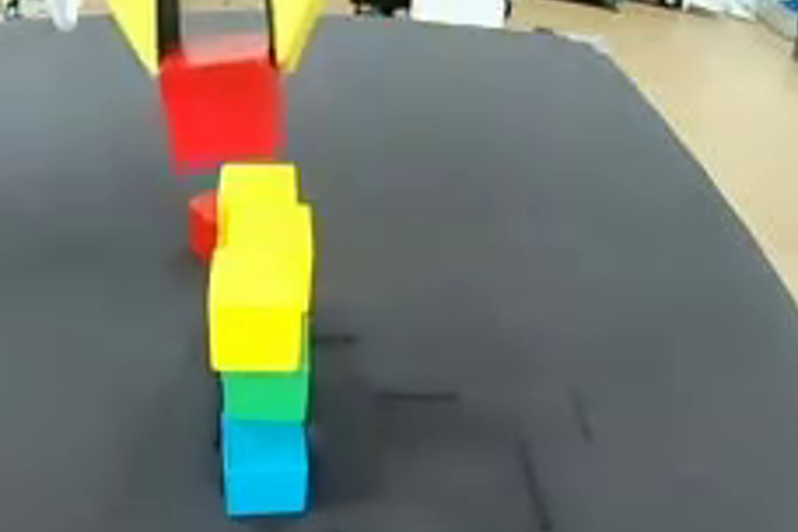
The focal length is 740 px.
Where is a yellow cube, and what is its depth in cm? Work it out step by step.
Location: (257, 288)
Edges: (259, 253), (259, 369)
Size in pixels = 369 − 253 = 116 px
True size ≈ 3.9 cm
Depth = focal length × true size ÷ size in pixels = 740 × 3.9 ÷ 116 = 24.9 cm
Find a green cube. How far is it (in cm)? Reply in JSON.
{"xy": [271, 400], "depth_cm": 25.8}
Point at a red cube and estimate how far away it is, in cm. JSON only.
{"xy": [218, 85], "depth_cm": 18.7}
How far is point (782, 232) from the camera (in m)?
2.009
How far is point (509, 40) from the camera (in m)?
0.698
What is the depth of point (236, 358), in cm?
24.6
